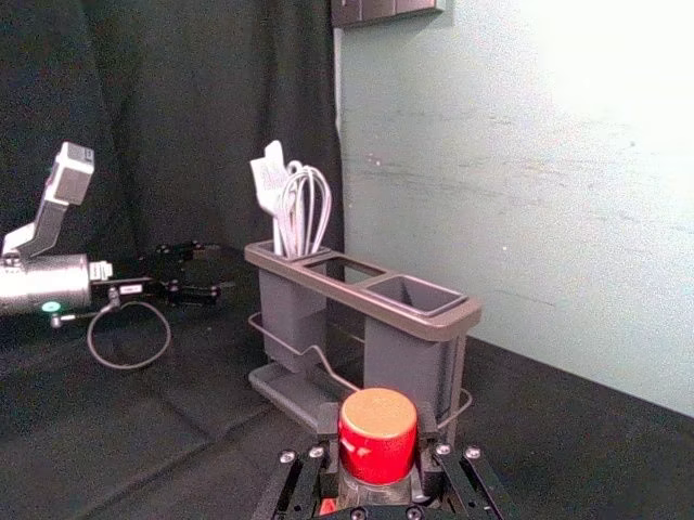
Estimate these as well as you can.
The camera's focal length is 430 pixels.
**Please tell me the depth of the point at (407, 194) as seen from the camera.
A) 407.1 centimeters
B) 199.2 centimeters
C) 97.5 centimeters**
C) 97.5 centimeters

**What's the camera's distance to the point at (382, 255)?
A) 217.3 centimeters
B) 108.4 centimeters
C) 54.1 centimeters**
B) 108.4 centimeters

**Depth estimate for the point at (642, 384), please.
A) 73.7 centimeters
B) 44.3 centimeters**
A) 73.7 centimeters

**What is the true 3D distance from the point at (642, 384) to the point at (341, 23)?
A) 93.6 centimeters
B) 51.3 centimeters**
A) 93.6 centimeters

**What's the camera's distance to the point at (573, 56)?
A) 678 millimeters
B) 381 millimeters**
A) 678 millimeters

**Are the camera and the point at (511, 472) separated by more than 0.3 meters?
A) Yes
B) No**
A) Yes

